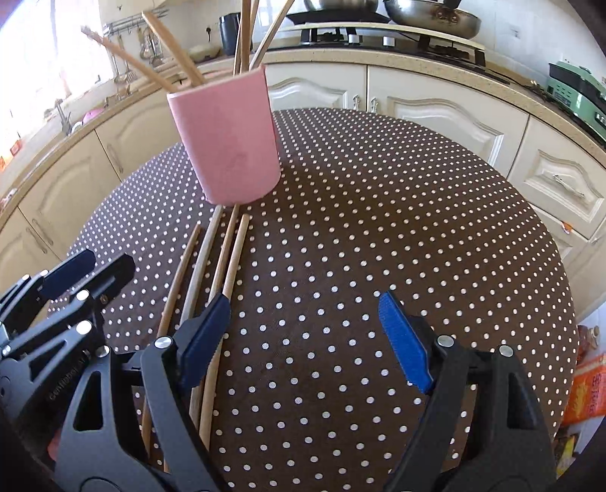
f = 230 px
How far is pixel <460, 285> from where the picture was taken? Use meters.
0.133 metres or so.
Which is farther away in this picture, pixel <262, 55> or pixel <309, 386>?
Pixel <262, 55> is farther.
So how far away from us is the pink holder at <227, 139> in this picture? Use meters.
I'd say 0.159 metres.
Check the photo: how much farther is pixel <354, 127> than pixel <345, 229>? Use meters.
0.118 metres farther.
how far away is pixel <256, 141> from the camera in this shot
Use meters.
Roughly 0.174 metres.
